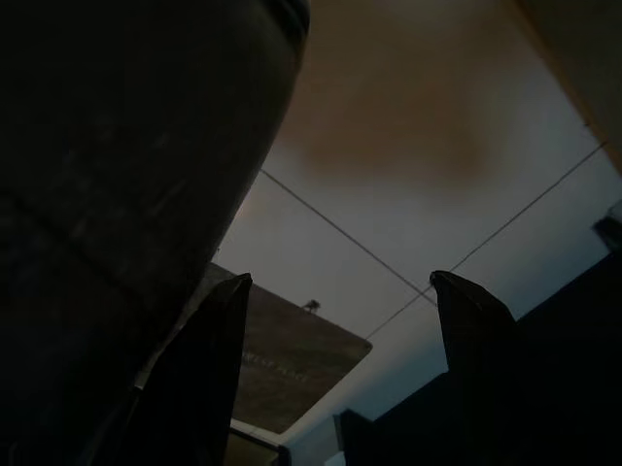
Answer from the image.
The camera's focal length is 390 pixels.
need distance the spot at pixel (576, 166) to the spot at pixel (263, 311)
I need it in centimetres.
61.9 centimetres
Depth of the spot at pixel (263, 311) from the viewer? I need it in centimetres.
75.0 centimetres
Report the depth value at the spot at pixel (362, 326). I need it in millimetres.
796 millimetres
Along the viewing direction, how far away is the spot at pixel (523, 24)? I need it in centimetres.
53.8 centimetres
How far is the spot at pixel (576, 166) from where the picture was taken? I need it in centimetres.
67.7 centimetres
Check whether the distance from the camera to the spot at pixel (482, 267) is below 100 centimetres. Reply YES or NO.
YES
